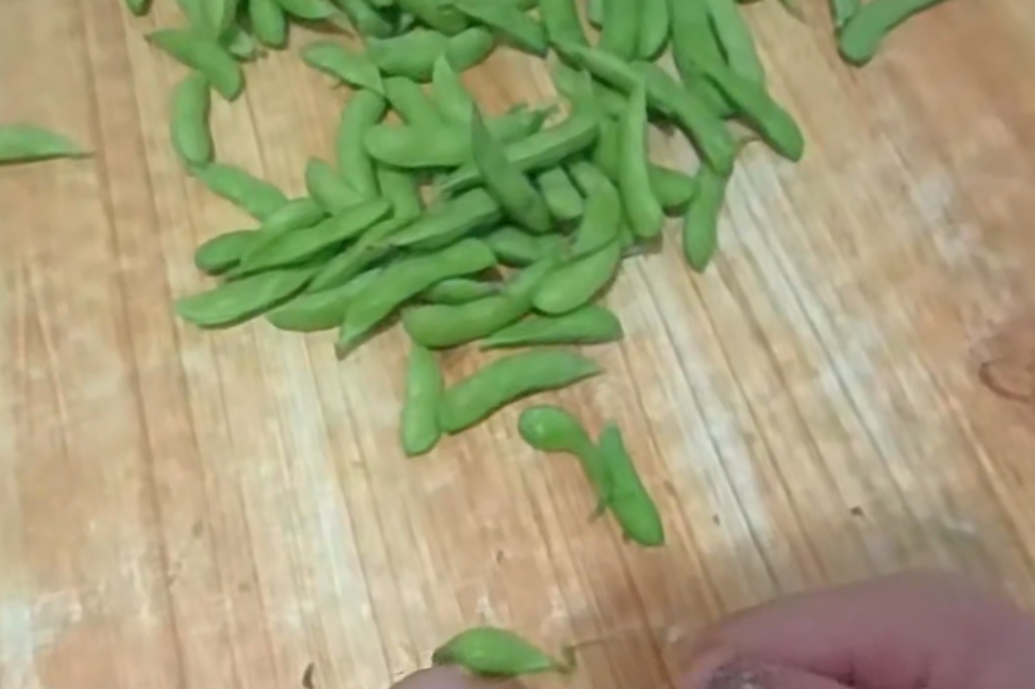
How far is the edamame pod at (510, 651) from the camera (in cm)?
26.8
